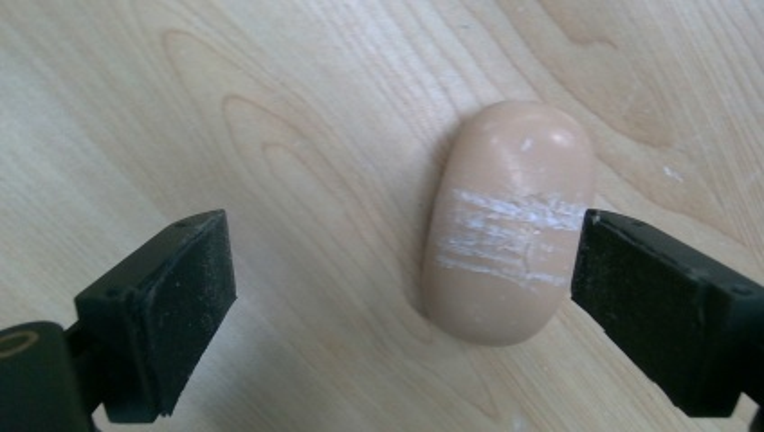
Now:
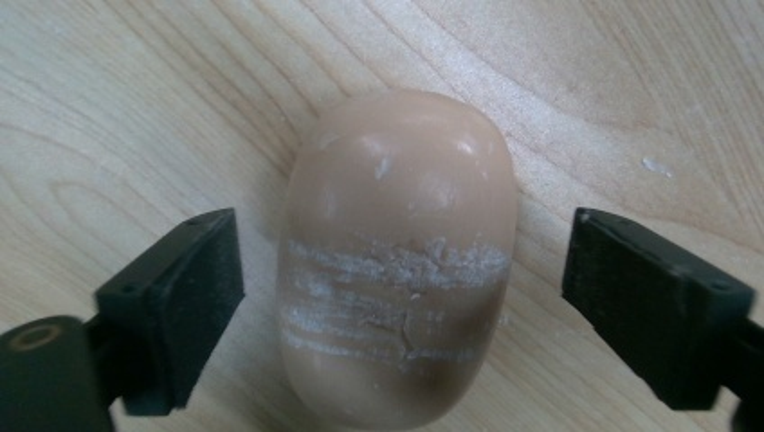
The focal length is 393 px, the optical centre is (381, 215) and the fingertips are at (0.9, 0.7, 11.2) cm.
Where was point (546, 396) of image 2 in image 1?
[592, 343]
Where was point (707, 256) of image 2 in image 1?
[704, 242]
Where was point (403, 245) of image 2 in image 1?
[534, 196]
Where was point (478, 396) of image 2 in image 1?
[542, 339]
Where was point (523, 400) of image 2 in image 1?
[575, 344]
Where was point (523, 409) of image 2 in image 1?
[574, 352]
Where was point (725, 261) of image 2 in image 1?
[715, 245]
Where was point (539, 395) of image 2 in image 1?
[587, 341]
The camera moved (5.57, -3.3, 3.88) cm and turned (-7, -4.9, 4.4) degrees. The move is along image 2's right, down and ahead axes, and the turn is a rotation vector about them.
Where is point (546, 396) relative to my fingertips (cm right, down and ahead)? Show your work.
In image 1: (592, 343)
Lens distortion: small
Without the rotation = (592, 343) rotated by (7, 4.9, -4.4) degrees = (638, 279)
Shift in y = 279 - 396 = -117 px
Pixels from centre = 279 - 215 = 64 px
Depth = (focal length * move down - pixels from centre * move ahead) / shift = (393 * (-3.3) - 64 * 3.88) / (-117) = (-1296.9 - 248.32) / (-117) = -1545.22 / (-117) = 13.2 cm
Right of the camera = (x - centre x) * depth / focal length = (546 - 381) * 13.2 / 393 = 5.5 cm
Down from the camera = (y - centre y) * depth / focal length = (396 - 215) * 13.2 / 393 = 6.1 cm
From the fingertips = (right, down, depth) - fingertips = (5.5, 6.1, 13.2) - (0.9, 0.7, 11.2) = (4.6, 5.4, 2.0) cm
If I closed now, would that point be between the fingertips? no
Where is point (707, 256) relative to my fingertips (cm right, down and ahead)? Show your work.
In image 1: (704, 242)
Lens distortion: small
Without the rotation = (704, 242) rotated by (7, 4.9, -4.4) degrees = (765, 166)
Shift in y = 166 - 256 = -90 px
Pixels from centre = 166 - 215 = -49 px
Depth = (focal length * move down - pixels from centre * move ahead) / shift = (393 * (-3.3) - (-49) * 3.88) / (-90) = (-1296.9 - (-190.12)) / (-90) = -1106.78 / (-90) = 12.3 cm
Right of the camera = (x - centre x) * depth / focal length = (707 - 381) * 12.3 / 393 = 10.2 cm
Down from the camera = (y - centre y) * depth / focal length = (256 - 215) * 12.3 / 393 = 1.3 cm
From the fingertips = (right, down, depth) - fingertips = (10.2, 1.3, 12.3) - (0.9, 0.7, 11.2) = (9.3, 0.6, 1.1) cm
If I closed now, would that point be between the fingertips? no
